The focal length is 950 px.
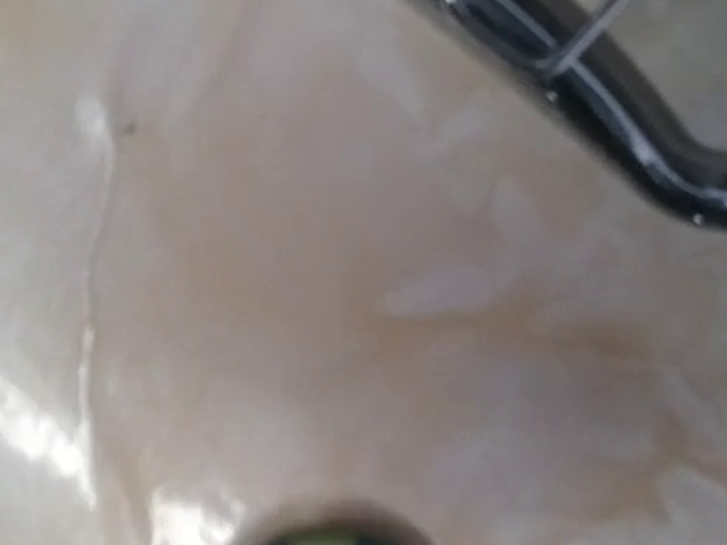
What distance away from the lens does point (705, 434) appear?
150 millimetres

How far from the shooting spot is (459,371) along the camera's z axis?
143 mm

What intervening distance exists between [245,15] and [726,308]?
0.087 metres

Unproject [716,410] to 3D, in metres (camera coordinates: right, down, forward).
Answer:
(0.058, 0.022, 0.150)

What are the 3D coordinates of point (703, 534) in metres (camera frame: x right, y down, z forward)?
(0.058, 0.045, 0.155)

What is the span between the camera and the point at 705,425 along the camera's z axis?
150 millimetres

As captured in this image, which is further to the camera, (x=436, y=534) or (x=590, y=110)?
(x=436, y=534)

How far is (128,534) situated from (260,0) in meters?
0.084

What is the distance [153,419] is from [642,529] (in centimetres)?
8.2

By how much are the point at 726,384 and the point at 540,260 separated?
1.53 inches

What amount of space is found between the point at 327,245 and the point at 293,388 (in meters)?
0.022

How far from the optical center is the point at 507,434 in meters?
0.146

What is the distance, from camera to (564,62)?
123 millimetres

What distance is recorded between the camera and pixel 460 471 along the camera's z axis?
0.147 meters

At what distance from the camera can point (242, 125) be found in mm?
132

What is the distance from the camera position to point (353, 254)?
0.452ft

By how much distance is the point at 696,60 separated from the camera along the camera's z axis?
0.136 metres

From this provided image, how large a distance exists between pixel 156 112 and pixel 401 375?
0.174ft

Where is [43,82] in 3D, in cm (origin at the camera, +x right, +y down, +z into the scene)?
(-4.5, -2.7, 12.8)
